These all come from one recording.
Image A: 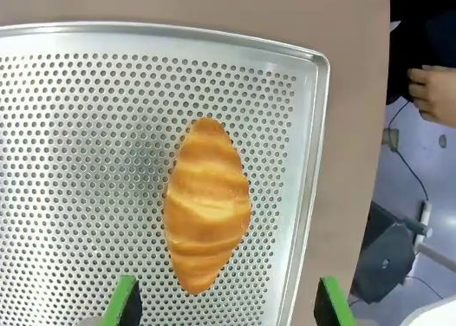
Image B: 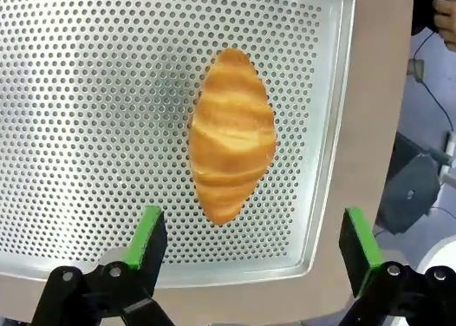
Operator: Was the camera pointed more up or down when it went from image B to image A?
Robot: up
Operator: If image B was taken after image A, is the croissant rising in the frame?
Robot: yes
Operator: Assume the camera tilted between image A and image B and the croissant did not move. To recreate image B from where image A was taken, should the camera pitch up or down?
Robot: down
